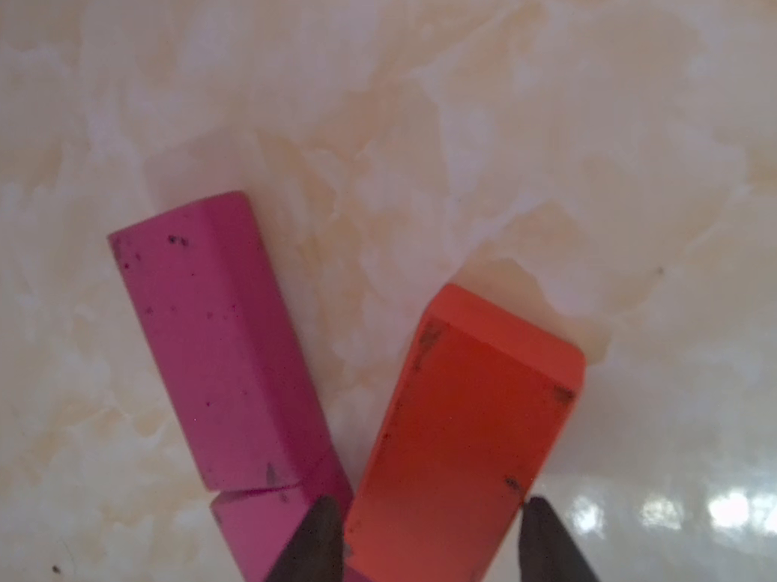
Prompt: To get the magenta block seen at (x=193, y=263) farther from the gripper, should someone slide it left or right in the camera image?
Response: left

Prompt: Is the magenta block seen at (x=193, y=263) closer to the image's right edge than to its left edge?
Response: no

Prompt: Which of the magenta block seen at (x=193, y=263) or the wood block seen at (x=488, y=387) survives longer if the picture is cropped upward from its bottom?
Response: the magenta block

